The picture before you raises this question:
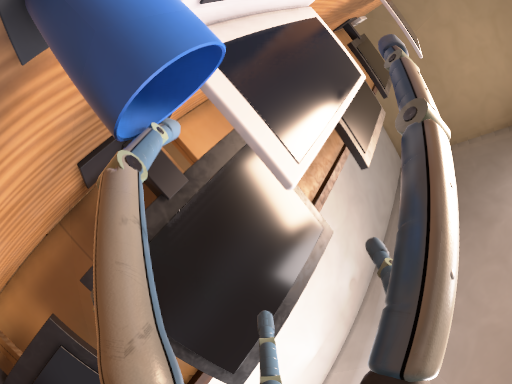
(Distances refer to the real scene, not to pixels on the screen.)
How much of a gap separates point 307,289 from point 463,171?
257.2 cm

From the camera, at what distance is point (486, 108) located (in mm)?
2048

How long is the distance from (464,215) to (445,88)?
1.771m

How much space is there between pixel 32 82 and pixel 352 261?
8.050 feet

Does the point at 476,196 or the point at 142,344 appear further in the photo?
the point at 476,196

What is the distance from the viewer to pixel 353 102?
91.7 cm

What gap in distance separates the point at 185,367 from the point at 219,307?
0.300 meters

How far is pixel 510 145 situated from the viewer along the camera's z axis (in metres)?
1.760

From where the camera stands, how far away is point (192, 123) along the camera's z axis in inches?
28.45

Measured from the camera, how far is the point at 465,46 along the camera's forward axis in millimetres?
1764

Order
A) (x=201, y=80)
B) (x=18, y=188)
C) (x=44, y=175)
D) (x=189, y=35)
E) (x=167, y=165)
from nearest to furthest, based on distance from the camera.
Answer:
1. (x=189, y=35)
2. (x=201, y=80)
3. (x=18, y=188)
4. (x=44, y=175)
5. (x=167, y=165)

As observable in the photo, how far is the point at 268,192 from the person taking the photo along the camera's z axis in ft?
1.966

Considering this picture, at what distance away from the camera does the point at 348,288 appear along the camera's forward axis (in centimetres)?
204.6

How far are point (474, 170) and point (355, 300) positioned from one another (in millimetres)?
2236

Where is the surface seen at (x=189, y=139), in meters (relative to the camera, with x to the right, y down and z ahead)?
(-0.206, -0.163, 0.706)

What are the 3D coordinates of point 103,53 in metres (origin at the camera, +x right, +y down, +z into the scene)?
(-0.053, -0.048, 0.061)

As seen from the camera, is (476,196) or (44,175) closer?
(44,175)

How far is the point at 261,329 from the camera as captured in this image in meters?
0.181

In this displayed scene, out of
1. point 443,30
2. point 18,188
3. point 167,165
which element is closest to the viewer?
point 18,188

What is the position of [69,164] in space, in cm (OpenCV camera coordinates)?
(-29.3, -4.3, 29.3)

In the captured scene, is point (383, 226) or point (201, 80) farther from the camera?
point (383, 226)

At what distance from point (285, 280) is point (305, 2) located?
655 mm

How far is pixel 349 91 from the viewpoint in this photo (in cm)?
39.5
